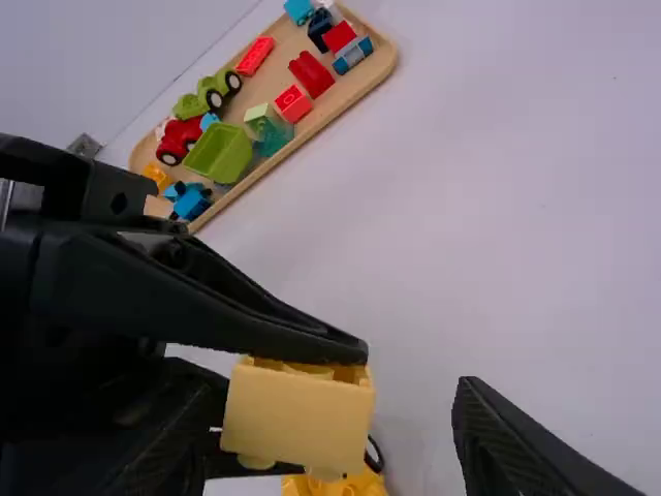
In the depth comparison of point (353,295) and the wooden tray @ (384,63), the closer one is point (353,295).
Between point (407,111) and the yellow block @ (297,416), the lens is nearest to the yellow block @ (297,416).
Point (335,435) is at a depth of nine centimetres.
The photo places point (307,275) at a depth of thirty-five centimetres.
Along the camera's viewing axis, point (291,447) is nine centimetres out.
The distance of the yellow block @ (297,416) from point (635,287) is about twenty-three centimetres.
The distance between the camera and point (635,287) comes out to twenty-three centimetres.
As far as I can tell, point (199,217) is forty-five centimetres from the camera.
